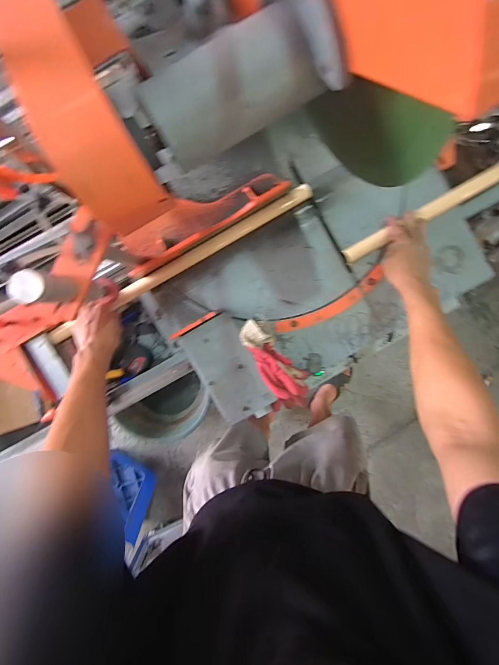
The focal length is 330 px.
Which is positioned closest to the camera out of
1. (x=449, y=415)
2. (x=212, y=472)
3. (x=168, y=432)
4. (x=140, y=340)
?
(x=449, y=415)

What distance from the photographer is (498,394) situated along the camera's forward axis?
1.46 m

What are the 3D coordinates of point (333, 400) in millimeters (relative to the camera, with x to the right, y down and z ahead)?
(351, 279, 1405)

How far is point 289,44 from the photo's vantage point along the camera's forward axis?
10.65 inches

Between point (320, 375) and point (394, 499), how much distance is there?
3.626 feet

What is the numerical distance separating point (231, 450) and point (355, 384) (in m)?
0.81

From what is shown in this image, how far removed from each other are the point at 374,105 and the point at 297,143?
0.36 meters

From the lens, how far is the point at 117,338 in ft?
1.96

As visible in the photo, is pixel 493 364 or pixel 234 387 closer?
pixel 234 387

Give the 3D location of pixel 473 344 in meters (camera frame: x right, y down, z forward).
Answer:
(0.912, 0.046, 1.354)

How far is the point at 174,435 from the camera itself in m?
1.27

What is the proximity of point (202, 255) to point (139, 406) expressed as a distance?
0.98 metres

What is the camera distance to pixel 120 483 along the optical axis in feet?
4.75

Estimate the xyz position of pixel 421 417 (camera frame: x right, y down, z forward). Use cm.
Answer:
(22.4, 11.0, 44.0)

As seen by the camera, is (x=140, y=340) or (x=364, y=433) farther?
(x=364, y=433)

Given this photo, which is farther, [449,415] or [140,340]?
[140,340]

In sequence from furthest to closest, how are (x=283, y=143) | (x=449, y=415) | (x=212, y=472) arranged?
(x=212, y=472)
(x=283, y=143)
(x=449, y=415)

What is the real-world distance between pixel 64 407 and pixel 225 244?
15.56 inches

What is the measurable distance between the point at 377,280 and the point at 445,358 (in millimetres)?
261

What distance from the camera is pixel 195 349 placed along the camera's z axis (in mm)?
654

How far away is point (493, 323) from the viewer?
1431mm

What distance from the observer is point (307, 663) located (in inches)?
8.87

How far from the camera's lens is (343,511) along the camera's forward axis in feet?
1.27
